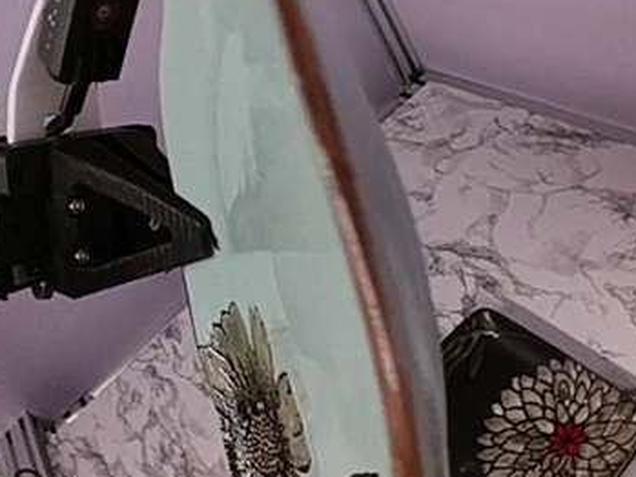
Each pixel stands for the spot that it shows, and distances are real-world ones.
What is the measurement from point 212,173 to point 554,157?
20.03 inches

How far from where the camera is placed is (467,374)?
505mm

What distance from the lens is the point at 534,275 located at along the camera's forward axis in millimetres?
548

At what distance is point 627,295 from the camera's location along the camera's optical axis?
1.584ft

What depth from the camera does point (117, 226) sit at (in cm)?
26.5

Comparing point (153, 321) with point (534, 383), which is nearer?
point (534, 383)

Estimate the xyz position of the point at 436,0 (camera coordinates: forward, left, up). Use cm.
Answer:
(72.8, -14.3, 29.4)

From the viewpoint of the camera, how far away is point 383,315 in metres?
0.065

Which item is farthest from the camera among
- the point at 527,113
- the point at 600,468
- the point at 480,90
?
the point at 480,90

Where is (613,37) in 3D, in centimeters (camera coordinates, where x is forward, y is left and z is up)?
(53.4, -28.2, 19.2)

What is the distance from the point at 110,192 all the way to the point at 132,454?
0.496m

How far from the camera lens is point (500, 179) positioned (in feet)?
2.117

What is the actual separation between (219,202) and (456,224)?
45.6cm

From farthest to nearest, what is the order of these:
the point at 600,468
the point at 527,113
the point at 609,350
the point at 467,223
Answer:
the point at 527,113
the point at 467,223
the point at 609,350
the point at 600,468

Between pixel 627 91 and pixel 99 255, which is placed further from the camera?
pixel 627 91

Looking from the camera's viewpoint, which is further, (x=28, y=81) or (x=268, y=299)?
(x=28, y=81)

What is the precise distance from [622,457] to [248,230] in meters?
0.334

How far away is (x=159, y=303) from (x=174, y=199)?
0.572 meters

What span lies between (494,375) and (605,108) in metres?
0.333

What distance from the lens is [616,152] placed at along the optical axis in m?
0.586

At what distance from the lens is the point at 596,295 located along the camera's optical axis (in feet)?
1.639

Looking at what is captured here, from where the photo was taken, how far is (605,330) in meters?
0.476

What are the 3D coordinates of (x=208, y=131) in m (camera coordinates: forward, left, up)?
(0.197, 0.035, 0.033)
